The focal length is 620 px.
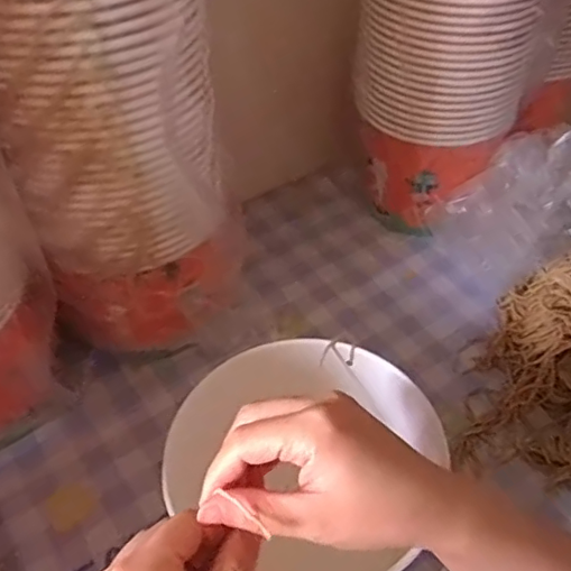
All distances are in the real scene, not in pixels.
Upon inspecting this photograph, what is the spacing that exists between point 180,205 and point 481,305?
33.4cm

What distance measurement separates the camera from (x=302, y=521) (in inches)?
10.75

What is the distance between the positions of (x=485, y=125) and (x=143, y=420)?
0.416m

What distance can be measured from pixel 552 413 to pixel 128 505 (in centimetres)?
35.8

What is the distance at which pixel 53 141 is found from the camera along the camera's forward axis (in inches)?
15.31

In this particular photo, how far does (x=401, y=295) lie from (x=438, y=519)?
371 mm

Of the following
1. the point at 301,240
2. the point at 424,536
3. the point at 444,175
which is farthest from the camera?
the point at 301,240

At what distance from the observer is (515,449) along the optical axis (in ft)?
1.665

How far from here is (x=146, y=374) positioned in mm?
582

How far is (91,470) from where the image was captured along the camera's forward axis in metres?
0.517

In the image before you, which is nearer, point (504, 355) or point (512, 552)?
point (512, 552)

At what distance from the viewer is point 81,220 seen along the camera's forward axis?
43.6 cm

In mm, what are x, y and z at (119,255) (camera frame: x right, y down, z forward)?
(-120, -22, 462)

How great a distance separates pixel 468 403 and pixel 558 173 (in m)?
0.255

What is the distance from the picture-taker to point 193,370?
58.0cm

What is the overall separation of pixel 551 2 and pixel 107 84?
392 millimetres

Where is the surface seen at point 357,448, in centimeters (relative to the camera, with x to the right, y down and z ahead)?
(3.2, 7.2, 27.7)

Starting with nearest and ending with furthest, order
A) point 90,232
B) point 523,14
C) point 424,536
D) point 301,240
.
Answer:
1. point 424,536
2. point 90,232
3. point 523,14
4. point 301,240

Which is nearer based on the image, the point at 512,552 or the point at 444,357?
the point at 512,552

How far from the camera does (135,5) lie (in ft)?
1.095

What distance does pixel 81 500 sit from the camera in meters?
0.500

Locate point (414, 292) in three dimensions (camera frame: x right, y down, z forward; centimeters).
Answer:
(13.4, 0.7, 63.6)

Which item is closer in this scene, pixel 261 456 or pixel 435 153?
pixel 261 456
